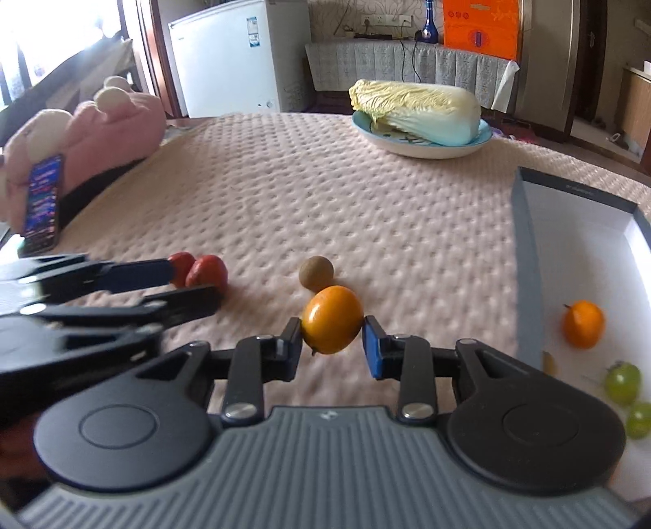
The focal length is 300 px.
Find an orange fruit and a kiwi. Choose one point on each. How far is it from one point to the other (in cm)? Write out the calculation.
Orange fruit: pixel (333, 318), depth ≈ 13.1 cm
Kiwi: pixel (316, 272), depth ≈ 21.4 cm
Offset across the image ≈ 1.8 cm
Depth offset = 21.4 - 13.1 = 8.3 cm
Distance = √(offset across the image² + depth offset²) = √(1.8² + 8.3²) = 8.5 cm
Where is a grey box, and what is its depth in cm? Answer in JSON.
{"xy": [525, 261], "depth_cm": 19.2}
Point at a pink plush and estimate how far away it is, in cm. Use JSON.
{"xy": [102, 134], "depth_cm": 35.6}
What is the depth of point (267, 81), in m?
1.587
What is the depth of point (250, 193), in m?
0.333
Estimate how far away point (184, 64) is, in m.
1.635
